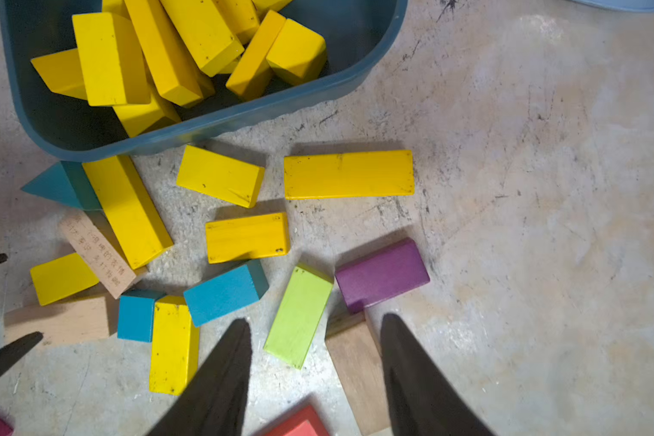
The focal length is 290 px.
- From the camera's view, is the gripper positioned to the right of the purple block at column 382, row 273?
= no
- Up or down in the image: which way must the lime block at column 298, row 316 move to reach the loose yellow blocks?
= up
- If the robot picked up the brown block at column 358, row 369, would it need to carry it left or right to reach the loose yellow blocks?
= left
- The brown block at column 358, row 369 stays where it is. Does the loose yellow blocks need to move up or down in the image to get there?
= down
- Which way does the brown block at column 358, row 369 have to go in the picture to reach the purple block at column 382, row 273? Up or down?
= up
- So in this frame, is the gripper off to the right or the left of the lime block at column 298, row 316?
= right
